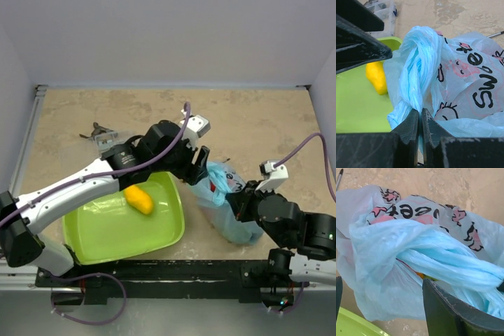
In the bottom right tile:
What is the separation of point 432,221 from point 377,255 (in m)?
0.100

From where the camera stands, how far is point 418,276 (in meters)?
0.181

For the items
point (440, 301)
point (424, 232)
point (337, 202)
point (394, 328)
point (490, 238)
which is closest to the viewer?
point (440, 301)

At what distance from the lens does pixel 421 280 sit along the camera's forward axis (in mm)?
181

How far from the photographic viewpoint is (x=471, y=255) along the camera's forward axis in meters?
0.170

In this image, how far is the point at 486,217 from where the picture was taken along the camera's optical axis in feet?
1.632

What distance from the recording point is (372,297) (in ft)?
0.580

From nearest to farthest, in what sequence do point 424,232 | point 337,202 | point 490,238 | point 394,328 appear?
point 424,232, point 490,238, point 337,202, point 394,328

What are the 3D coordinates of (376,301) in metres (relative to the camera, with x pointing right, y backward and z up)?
(-0.041, -0.176, -0.045)

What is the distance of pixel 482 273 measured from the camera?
16.7cm

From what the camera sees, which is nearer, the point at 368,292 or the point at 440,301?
the point at 440,301

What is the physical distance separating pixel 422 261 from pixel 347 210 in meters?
0.157

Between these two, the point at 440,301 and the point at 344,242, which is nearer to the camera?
the point at 440,301

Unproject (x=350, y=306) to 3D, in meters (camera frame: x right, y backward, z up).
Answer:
(-0.129, -0.349, -0.101)

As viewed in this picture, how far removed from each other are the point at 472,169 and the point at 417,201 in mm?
294

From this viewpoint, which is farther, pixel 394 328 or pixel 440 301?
pixel 394 328

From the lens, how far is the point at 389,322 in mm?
375

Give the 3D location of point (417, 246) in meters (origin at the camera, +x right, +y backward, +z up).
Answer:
(-0.003, -0.170, 0.005)

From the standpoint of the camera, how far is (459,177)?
48.1 centimetres

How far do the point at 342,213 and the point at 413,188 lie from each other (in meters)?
0.205

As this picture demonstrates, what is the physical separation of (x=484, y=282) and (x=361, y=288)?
110 mm

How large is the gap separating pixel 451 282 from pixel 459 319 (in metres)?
0.094

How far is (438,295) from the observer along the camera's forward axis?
0.353ft
